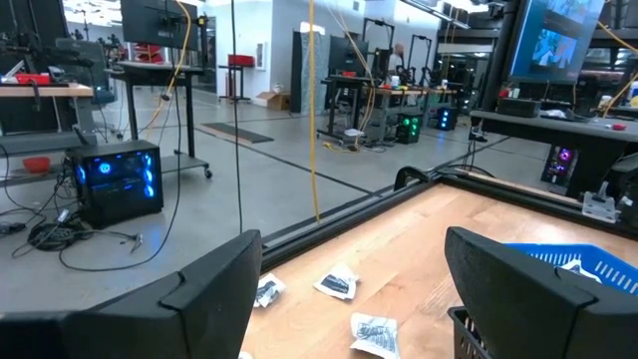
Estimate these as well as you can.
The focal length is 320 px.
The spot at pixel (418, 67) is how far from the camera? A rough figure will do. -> 456 centimetres
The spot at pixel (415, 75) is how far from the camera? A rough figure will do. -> 443 centimetres
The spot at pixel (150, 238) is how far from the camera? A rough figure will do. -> 167 centimetres
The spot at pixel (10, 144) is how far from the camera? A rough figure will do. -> 182 centimetres
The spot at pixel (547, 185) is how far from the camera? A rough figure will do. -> 272 centimetres
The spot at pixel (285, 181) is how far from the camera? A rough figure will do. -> 251 centimetres
